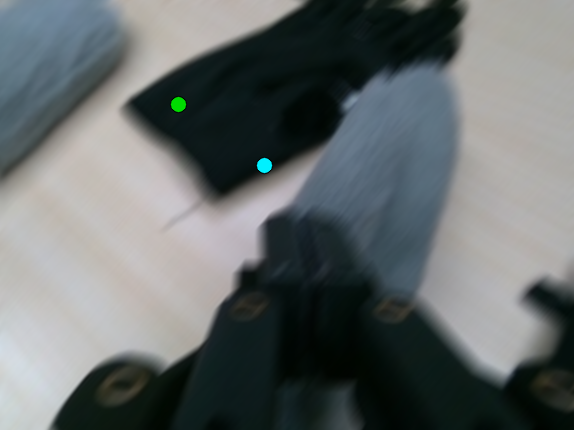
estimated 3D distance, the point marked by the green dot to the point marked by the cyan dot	6.3 cm
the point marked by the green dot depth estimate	21.6 cm
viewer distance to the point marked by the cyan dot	20.3 cm
